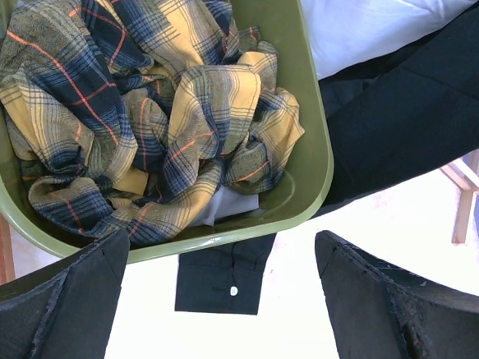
Which side of the image centre has room free of the plaid shirt seen at (144, 104), right or left?
Answer: right
Is the plaid shirt seen at (144, 104) closer to the image's right edge than to its left edge?
Answer: no
